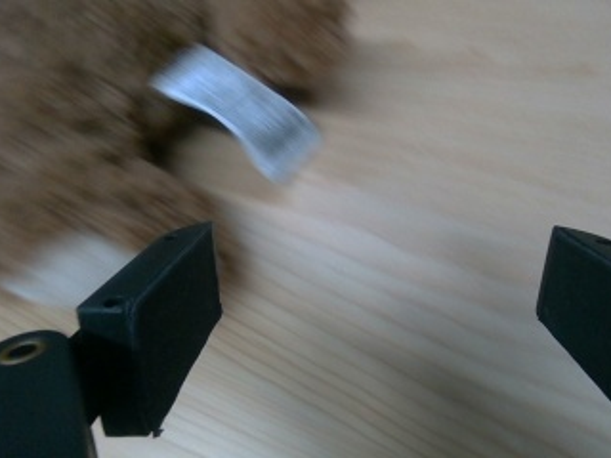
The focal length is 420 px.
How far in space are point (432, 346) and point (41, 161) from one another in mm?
166

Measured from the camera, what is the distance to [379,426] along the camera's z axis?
0.13 meters

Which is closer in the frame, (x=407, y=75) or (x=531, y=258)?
(x=531, y=258)

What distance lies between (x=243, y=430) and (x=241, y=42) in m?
0.15

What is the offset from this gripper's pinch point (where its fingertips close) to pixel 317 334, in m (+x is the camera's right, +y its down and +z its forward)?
(-0.013, 0.033, 0.043)

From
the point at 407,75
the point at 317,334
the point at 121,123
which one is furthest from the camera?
the point at 407,75

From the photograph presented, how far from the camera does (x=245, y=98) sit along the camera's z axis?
0.601 feet

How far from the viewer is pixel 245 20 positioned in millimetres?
177

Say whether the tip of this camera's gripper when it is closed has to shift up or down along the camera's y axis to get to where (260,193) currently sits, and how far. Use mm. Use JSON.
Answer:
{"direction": "up", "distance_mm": 23}

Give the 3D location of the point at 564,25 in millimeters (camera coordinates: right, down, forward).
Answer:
(128, -101, 195)

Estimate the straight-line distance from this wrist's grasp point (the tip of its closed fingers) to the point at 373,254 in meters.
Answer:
0.05

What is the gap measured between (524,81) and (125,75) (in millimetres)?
178

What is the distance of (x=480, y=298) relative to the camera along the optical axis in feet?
0.47

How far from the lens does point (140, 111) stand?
19.1 centimetres

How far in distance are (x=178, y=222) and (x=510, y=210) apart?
0.450ft

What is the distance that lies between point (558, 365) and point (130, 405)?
12.6cm

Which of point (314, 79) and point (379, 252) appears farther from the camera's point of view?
point (314, 79)

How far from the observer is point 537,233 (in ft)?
0.49

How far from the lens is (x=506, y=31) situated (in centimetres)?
20.3

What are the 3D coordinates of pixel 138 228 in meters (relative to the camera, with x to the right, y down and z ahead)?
(-0.068, 0.000, 0.176)

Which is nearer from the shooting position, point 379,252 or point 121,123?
point 379,252

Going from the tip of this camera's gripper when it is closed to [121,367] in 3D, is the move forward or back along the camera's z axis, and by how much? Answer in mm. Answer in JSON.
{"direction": "back", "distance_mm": 45}

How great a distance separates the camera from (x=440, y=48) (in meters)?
0.21

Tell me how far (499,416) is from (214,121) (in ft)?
0.61

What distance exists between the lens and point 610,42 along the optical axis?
0.598 feet

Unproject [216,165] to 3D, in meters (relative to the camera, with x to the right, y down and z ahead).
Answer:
(-0.043, -0.032, 0.208)

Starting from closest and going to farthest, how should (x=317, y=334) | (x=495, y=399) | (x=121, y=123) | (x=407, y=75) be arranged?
(x=495, y=399)
(x=317, y=334)
(x=121, y=123)
(x=407, y=75)
